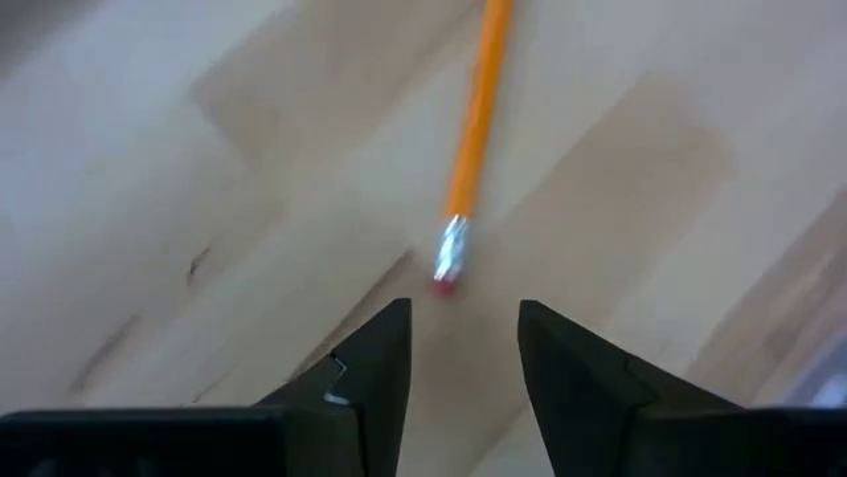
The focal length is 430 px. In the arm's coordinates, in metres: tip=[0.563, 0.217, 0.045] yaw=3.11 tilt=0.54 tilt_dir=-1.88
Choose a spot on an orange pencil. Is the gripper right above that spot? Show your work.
Orange pencil: pixel (454, 251)
Spot straight below the gripper: (455, 317)
Error right in the image ≈ -0.001 m
Error up in the image ≈ 0.018 m
Image right, in the arm's axes = (cos(yaw), sin(yaw)) = (cos(3.11), sin(3.11)) = (-1.000, 0.032)
Image up, in the arm's axes = (-sin(yaw), cos(yaw)) = (-0.032, -1.000)
Move = error right · image right + error up · image up = -0.001 · (-1.000, 0.032) + 0.018 · (-0.032, -1.000) = (0.000, -0.018) m
New position = tip + move = (0.563, 0.217) + (0.000, -0.018) = (0.563, 0.199) m
Length of the move = √(0.000² + (-0.018)²) = 0.018 m
Lined up (within 0.02 m)? 0.018 < 0.02, so yes
